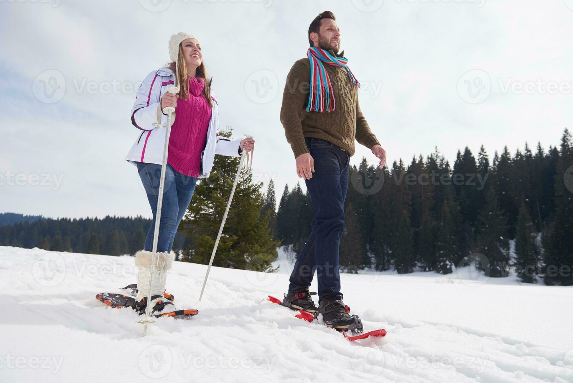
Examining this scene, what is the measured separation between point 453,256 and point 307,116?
4062 centimetres

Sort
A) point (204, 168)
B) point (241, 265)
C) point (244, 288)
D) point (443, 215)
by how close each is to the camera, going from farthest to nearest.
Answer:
point (443, 215) > point (241, 265) > point (244, 288) > point (204, 168)

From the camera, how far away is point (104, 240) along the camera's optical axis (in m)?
65.2

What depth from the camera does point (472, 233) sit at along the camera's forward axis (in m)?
40.9

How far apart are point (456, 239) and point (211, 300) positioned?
134 feet

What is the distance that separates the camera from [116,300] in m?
2.30

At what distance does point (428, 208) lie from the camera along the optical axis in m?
42.6

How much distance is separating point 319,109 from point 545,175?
5054 cm

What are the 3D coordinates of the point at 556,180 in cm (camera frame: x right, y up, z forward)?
(3010, 121, 3513)

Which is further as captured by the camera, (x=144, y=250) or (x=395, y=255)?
(x=395, y=255)

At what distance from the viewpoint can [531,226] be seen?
33577 mm

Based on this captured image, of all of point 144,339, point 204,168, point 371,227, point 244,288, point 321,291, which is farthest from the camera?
point 371,227

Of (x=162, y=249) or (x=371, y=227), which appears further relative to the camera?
(x=371, y=227)

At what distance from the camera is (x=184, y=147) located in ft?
8.47

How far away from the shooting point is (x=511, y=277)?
31892 mm

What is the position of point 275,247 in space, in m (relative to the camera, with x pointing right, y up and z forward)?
(-0.56, -2.74, 15.71)

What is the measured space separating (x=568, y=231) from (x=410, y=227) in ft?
49.2

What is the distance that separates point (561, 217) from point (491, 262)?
7.91 metres

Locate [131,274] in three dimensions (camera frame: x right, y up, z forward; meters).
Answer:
(-1.87, -1.00, 3.85)

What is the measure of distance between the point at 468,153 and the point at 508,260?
17.7 metres

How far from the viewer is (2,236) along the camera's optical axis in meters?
73.5

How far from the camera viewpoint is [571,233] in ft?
96.3
